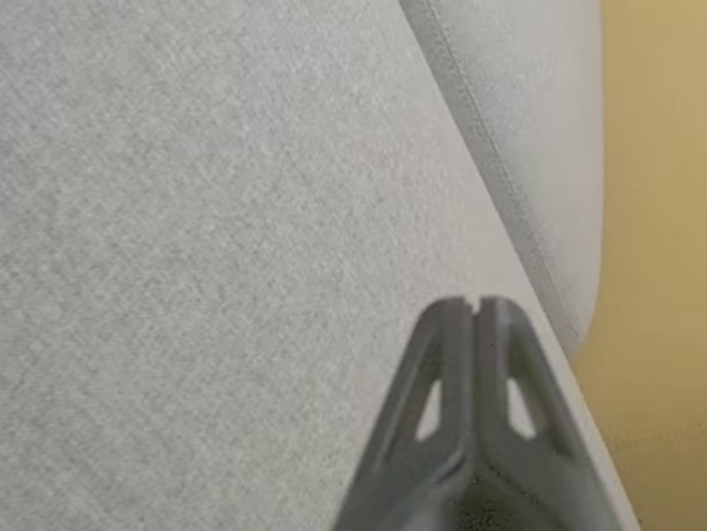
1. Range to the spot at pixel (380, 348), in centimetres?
about 29.7 centimetres
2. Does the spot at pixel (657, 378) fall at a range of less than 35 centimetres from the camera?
no
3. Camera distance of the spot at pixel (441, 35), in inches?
about 24.6 inches
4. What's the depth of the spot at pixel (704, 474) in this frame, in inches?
about 30.8 inches
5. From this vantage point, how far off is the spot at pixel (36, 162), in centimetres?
about 18.8 centimetres
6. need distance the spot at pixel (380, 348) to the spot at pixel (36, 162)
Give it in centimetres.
about 14.0 centimetres
